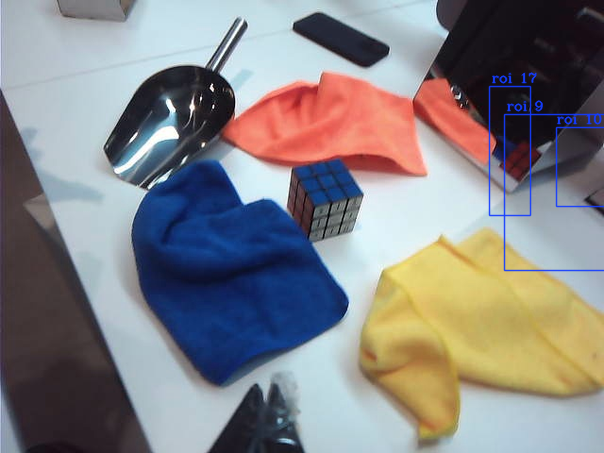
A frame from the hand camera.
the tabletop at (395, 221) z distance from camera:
19 inches
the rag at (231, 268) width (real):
6 inches
